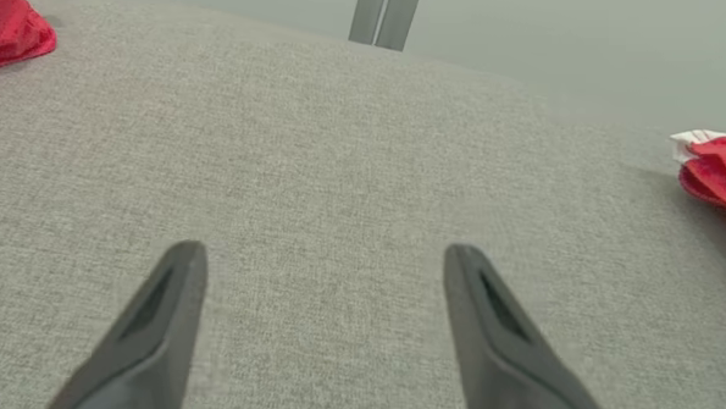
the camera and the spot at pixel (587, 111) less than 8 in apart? no
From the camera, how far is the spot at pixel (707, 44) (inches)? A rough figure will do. The spot at pixel (707, 44) sits about 32 in away.
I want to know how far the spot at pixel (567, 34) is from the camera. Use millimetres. It's roughly 802 mm from the lens.
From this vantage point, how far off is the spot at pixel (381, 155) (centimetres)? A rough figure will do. Roughly 31 cm.
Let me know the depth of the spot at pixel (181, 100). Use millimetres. I'd say 302 mm.
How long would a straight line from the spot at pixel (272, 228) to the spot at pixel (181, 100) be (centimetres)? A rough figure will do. Somewhere around 10 cm.
